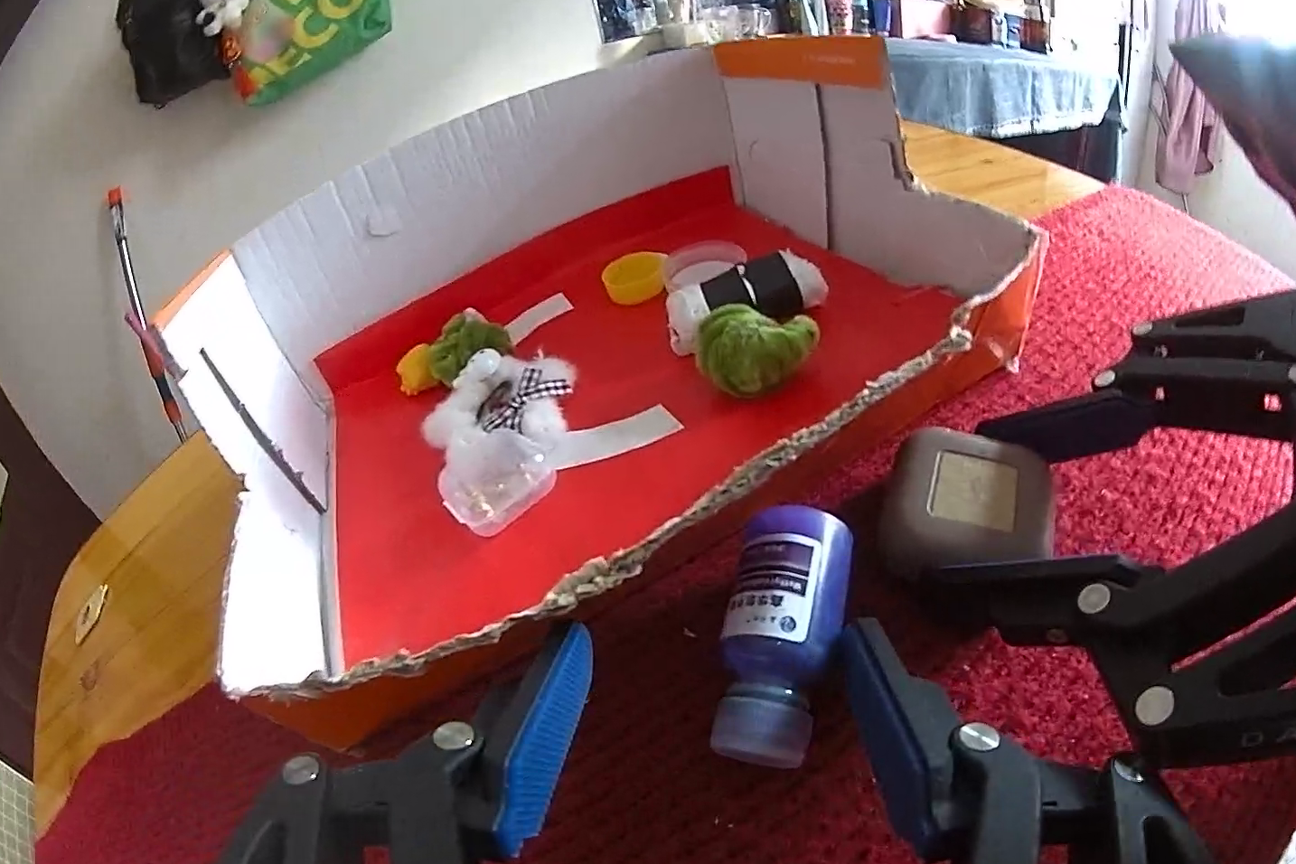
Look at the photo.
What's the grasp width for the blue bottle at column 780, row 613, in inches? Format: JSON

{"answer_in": 1.0}

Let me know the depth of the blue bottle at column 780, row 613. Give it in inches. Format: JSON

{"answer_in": 4.4}

